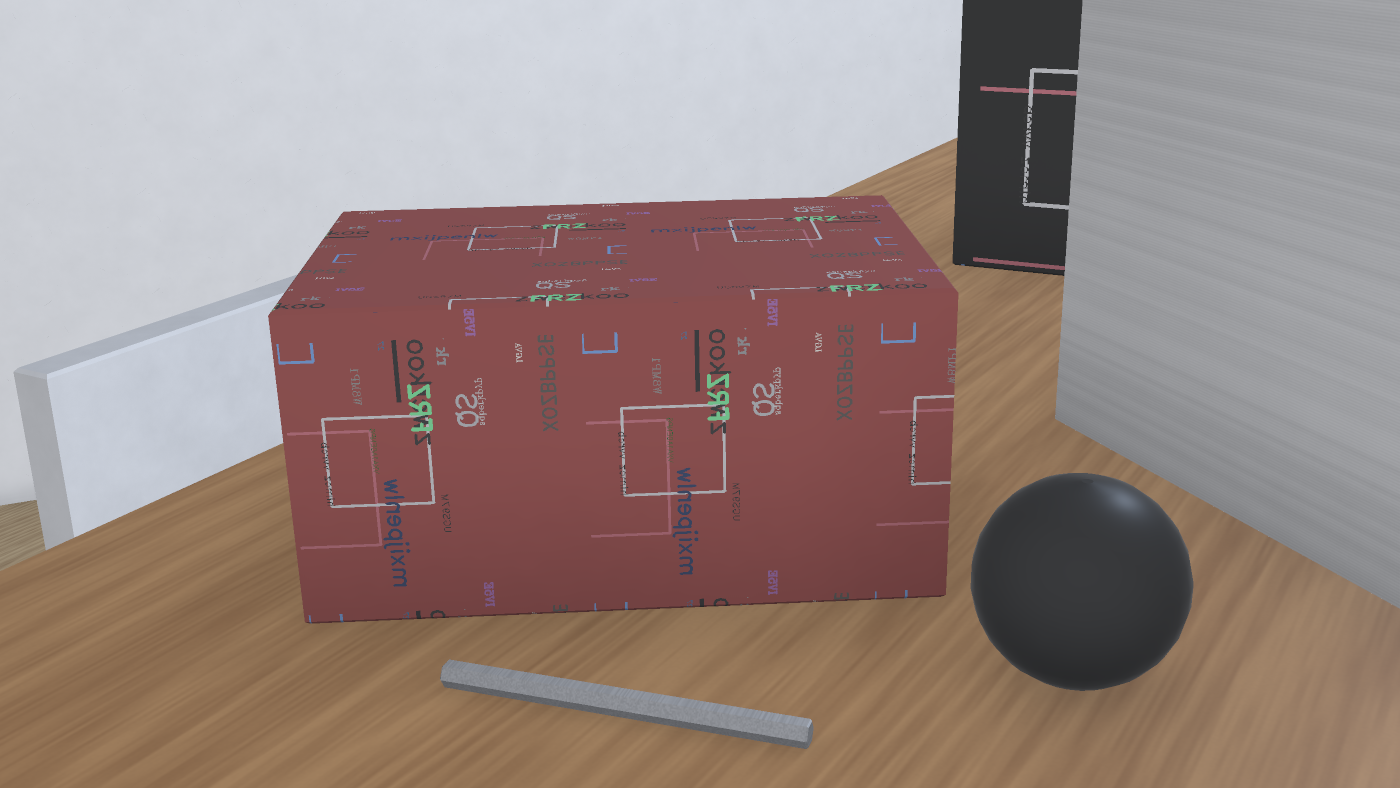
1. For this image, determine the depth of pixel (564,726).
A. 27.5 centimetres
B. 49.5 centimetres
A
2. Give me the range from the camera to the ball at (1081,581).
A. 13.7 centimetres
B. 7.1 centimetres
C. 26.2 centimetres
C
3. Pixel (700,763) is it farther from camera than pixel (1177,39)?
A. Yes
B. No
B
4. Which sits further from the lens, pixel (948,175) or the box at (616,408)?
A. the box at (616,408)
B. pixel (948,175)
B
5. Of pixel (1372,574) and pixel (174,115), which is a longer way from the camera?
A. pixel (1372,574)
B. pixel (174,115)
B
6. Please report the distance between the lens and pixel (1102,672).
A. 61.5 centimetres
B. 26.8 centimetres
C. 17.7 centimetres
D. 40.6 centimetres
B
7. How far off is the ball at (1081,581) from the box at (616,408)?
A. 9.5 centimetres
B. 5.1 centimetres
A
